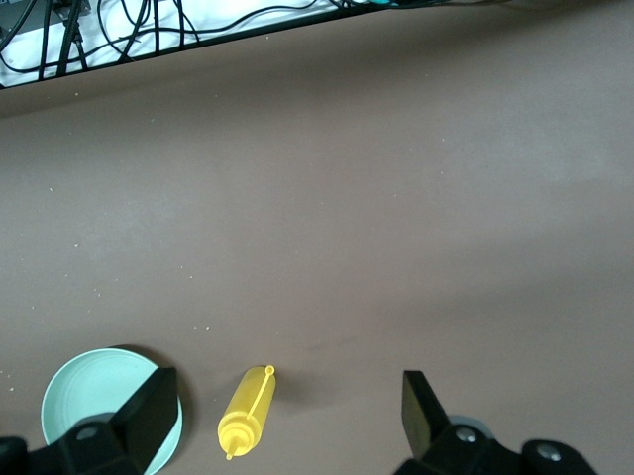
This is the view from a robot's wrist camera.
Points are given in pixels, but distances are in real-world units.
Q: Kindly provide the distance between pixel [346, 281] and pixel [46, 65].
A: 52 cm.
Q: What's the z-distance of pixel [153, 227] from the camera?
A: 55 cm.
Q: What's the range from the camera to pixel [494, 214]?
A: 54 cm.
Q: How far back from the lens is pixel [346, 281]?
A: 55 cm.
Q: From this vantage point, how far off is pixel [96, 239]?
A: 55 cm.
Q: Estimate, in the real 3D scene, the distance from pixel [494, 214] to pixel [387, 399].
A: 31 cm.
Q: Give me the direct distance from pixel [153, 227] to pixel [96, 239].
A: 8 cm.
